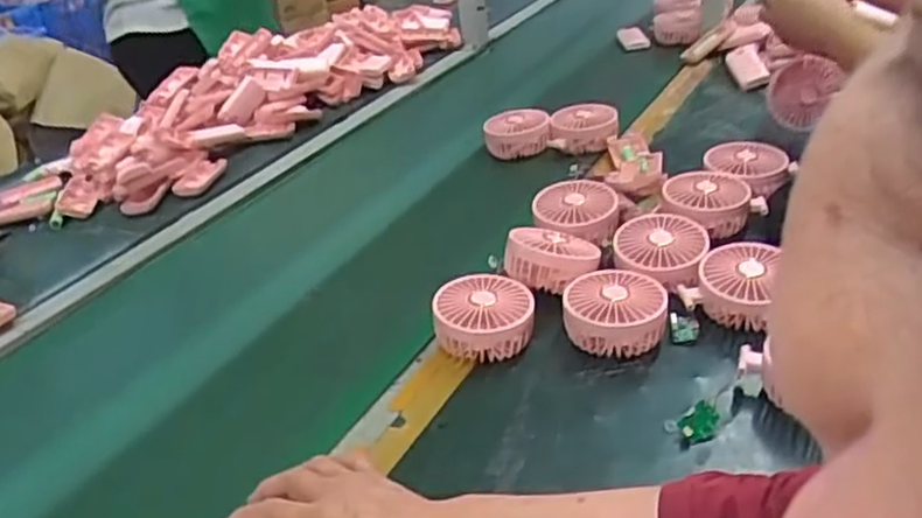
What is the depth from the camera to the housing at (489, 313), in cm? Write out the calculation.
Opposite edges: (431, 313), (535, 313)
True size across the view ≈ 9.3 cm
Size in pixels = 535 - 431 = 104 px
Focal length ≈ 820 px
Depth = focal length * true size / size in pixels = 820 * 9.3 / 104 = 73.3 cm
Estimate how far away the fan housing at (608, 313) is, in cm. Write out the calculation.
Opposite edges: (563, 313), (668, 313)
True size across the view ≈ 9.3 cm
Size in pixels = 668 - 563 = 105 px
Depth = focal length * true size / size in pixels = 820 * 9.3 / 105 = 72.6 cm
